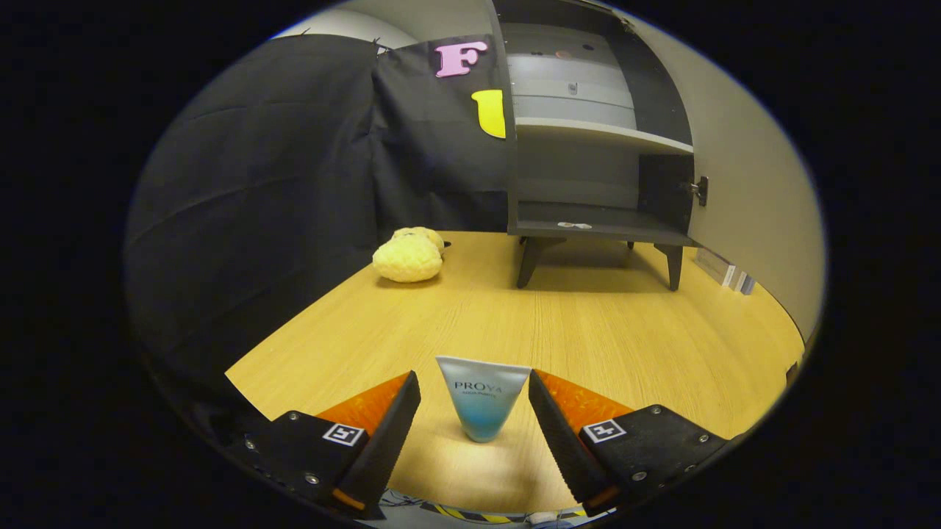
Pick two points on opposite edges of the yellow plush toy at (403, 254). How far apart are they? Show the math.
Real size ≈ 12.7 cm
Edge pixels: (373, 254), (441, 254)
Size in the image = 441 - 373 = 68 px
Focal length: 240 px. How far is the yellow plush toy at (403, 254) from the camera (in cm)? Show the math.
Depth = focal length · real size / size in the image = 240 · 12.7 / 68 = 44.8 cm
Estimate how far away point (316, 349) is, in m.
0.264
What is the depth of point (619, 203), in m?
0.535
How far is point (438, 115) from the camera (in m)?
0.704
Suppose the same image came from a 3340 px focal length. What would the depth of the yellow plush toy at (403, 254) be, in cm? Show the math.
Depth = focal length · real size / size in the image = 3340 · 12.7 / 68 = 623.8 cm
